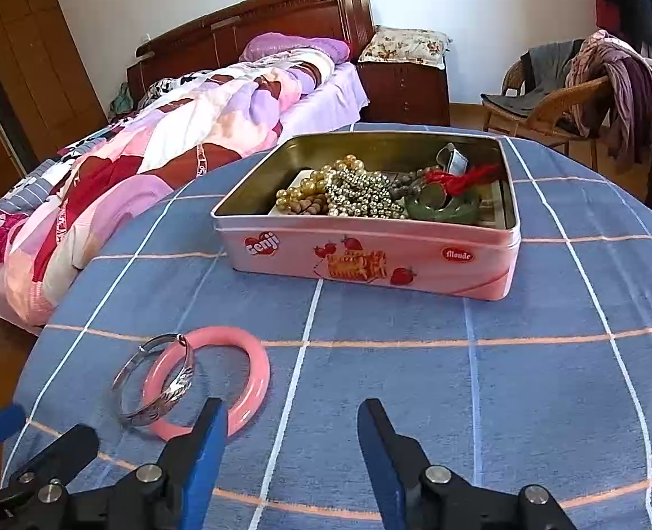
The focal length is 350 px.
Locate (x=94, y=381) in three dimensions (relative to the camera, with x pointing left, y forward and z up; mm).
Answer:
(152, 181, -73)

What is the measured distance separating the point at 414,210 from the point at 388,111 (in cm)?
196.5

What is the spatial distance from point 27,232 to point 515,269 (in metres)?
1.094

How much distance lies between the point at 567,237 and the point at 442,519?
0.234 m

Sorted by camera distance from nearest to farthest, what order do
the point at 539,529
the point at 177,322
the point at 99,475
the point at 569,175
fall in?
the point at 539,529
the point at 99,475
the point at 177,322
the point at 569,175

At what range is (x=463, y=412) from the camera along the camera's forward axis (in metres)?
0.138

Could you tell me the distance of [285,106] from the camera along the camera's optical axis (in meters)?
1.096

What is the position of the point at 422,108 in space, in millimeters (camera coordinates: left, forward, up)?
(-584, 1876, 948)

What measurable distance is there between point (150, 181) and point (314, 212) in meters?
0.478

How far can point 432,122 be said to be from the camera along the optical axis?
1915mm

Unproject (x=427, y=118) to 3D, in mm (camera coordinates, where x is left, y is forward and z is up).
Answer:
(-619, 1908, 896)

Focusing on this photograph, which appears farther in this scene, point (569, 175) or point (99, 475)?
point (569, 175)

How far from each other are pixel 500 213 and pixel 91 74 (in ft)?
12.492

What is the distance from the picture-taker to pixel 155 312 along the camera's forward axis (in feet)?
0.746

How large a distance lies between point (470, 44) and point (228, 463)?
248.9cm

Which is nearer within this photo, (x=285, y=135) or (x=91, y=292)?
(x=91, y=292)

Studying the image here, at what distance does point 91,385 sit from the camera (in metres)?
0.179

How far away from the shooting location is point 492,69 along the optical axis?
185.3 cm

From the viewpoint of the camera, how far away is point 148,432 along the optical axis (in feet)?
0.500

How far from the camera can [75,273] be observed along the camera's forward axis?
1.966ft

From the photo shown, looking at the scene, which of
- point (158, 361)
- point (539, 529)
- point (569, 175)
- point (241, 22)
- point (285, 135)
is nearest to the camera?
point (539, 529)

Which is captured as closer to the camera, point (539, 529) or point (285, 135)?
point (539, 529)

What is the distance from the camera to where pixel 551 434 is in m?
0.117
